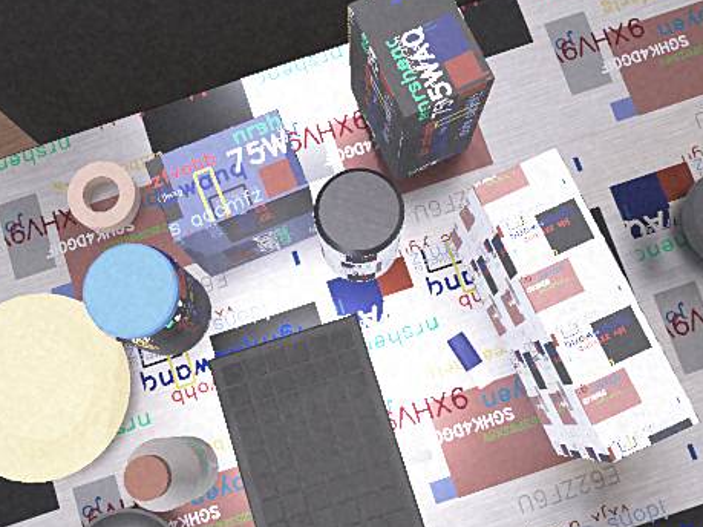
[request] The spot at (158,477) is how far from the camera? Roughly is fine.
[reply] 581 mm
[request] The plate near (37,388) is how far from the camera? Roughly is fine.
[reply] 733 mm
[request] The plug near (470,359) is how far from the camera? Roughly is fine.
[reply] 728 mm
